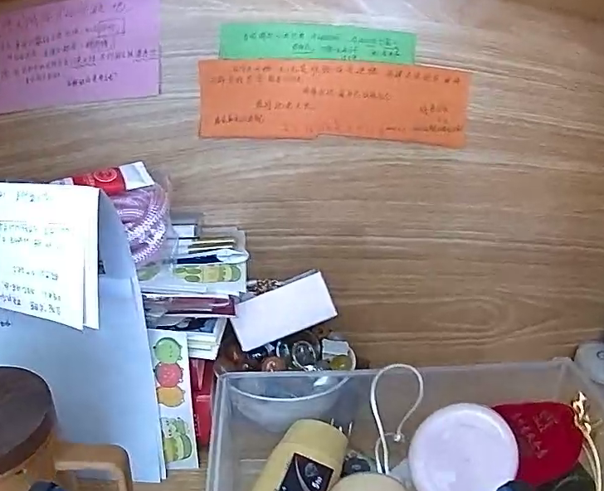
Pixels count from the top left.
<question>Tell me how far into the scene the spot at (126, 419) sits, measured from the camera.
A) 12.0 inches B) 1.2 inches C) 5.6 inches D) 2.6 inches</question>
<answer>A</answer>
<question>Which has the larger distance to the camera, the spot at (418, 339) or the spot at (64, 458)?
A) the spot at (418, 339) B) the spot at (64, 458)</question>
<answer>A</answer>
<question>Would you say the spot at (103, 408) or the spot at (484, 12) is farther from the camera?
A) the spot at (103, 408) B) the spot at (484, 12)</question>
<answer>B</answer>
